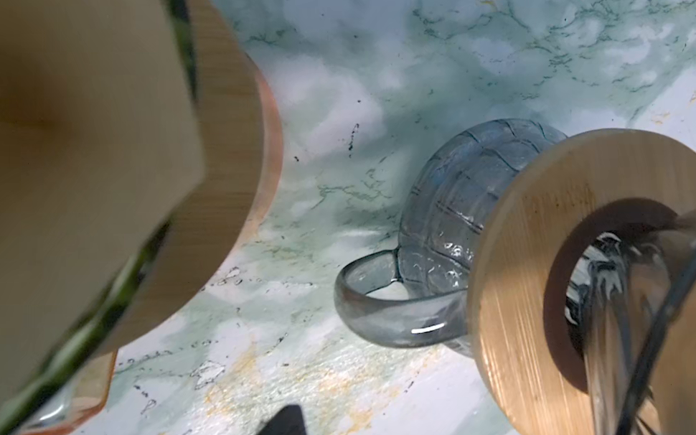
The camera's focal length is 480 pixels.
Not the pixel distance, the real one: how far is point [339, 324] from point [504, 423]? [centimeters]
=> Close to 11 centimeters.
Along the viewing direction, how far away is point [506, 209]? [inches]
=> 5 inches, roughly.
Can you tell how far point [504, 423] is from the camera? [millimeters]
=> I'd estimate 264 millimeters.
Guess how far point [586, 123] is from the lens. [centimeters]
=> About 24 centimeters from the camera.
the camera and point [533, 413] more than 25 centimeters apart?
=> no
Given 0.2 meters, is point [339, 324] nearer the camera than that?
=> no
